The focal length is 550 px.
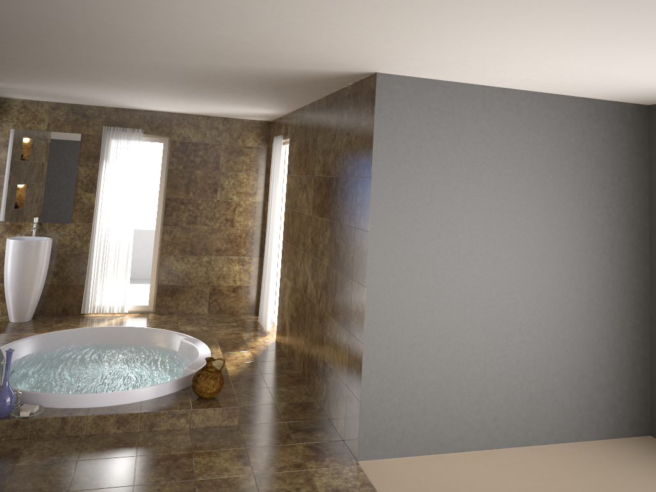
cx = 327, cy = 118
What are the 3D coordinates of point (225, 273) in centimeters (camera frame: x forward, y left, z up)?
(707, 131, -198)

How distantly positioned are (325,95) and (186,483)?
3007 millimetres

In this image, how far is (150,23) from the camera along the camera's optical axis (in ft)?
9.45

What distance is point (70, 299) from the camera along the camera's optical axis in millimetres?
6539

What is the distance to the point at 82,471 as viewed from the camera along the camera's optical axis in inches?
125

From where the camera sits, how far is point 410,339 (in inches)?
144

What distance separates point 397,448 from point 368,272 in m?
1.14

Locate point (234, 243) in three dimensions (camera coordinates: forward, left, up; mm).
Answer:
(7142, 1202, -1605)

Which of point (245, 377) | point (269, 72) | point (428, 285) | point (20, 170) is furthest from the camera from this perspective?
point (20, 170)

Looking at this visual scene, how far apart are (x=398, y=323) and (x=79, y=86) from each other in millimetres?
3674

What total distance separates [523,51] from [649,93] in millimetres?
1556

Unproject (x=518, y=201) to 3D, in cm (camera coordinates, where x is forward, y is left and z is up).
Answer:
(400, -138, -60)

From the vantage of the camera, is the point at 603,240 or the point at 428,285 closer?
the point at 428,285

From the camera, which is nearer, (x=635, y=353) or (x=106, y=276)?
(x=635, y=353)

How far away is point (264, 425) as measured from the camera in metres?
3.92

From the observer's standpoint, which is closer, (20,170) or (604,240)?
(604,240)

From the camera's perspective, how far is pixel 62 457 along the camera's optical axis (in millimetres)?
3332

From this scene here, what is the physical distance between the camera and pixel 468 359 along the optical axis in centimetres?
377

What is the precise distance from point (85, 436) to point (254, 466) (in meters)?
1.16

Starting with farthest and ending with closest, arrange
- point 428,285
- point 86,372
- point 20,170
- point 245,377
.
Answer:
point 20,170
point 245,377
point 86,372
point 428,285

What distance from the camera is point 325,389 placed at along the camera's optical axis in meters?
4.23

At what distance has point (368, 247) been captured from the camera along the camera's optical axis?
144 inches

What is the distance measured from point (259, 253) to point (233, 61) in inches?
162
